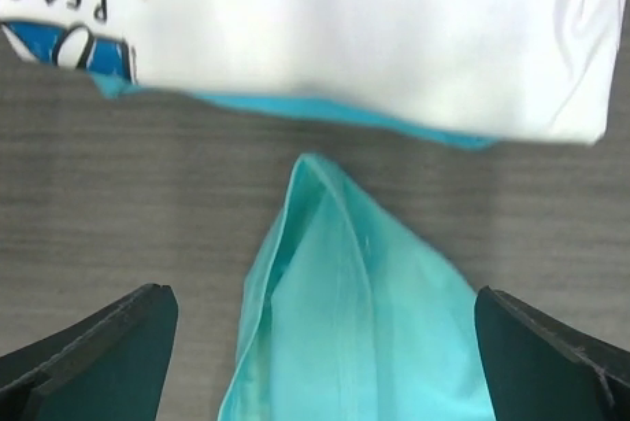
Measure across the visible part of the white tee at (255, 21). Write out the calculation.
Physical span ≈ 24.3 cm
Edges: (2, 21), (621, 21)
Apparent span = 621 - 2 = 619 px
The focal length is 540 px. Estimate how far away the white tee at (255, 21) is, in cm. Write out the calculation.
Distance from the camera = focal length · physical span / apparent span = 540 · 24.3 / 619 = 21.2 cm
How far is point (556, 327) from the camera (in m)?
0.109
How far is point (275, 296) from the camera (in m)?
0.244
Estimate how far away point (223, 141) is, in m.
0.255
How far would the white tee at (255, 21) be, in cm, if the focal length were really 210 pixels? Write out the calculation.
Distance from the camera = focal length · physical span / apparent span = 210 · 24.3 / 619 = 8.2 cm
